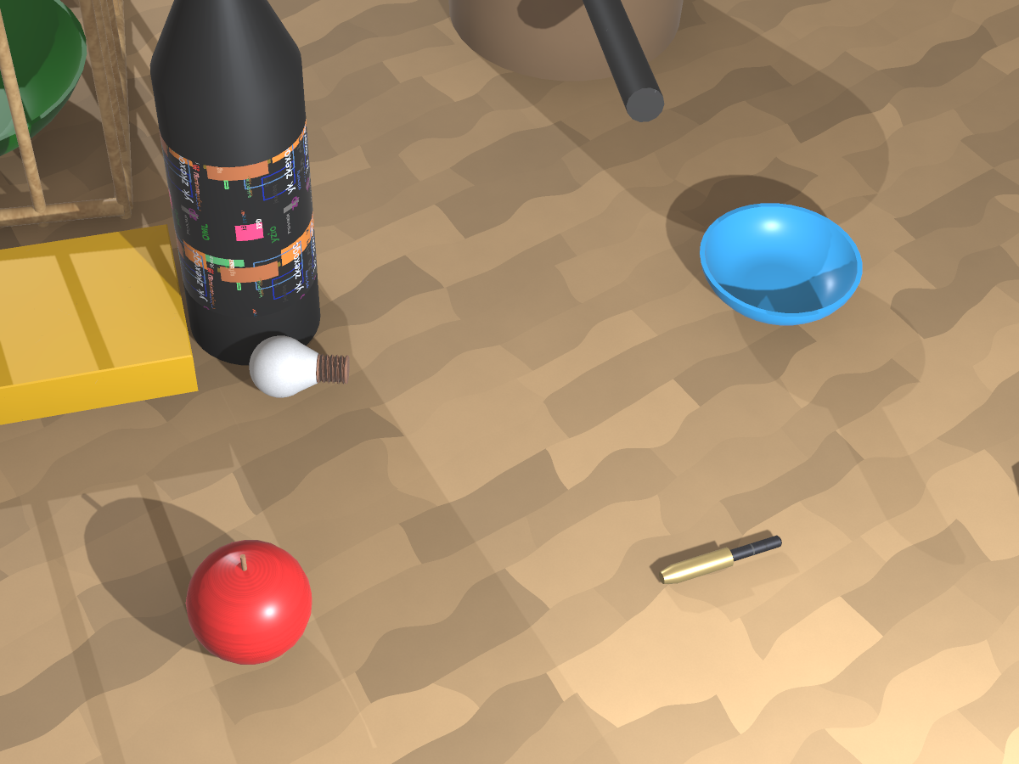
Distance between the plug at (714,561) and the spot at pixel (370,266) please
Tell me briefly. Just about 292 mm.
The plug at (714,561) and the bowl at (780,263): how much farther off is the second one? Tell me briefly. 156 mm behind.
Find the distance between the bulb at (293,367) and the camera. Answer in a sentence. It's about 930 mm away.
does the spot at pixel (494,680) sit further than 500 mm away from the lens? yes
